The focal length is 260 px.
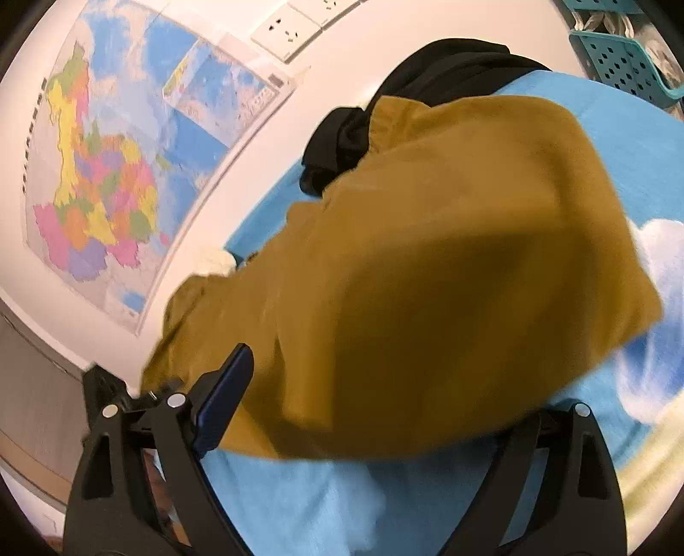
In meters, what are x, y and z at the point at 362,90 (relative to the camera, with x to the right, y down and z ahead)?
(0.040, -0.325, 0.368)

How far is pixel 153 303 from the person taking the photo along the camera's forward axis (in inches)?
25.40

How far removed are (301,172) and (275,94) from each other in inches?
6.17

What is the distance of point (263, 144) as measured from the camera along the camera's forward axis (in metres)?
0.417

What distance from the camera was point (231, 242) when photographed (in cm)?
53.1

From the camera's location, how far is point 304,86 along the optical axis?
357mm

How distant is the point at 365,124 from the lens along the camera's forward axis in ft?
0.895

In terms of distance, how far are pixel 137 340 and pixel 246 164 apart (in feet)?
2.660

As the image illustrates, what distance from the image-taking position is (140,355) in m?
0.818

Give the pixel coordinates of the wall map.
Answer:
(115, 171)

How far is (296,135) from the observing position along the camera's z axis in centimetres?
41.4

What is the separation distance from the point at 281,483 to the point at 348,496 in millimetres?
70

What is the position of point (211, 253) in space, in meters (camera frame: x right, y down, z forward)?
(-0.298, -0.056, 0.553)

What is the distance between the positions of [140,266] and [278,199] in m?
0.455

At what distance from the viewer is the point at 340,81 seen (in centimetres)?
35.6

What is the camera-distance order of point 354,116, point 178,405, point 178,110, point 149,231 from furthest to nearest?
point 149,231
point 178,110
point 354,116
point 178,405

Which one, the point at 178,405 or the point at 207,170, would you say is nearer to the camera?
the point at 178,405

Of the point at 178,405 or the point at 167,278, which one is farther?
the point at 167,278
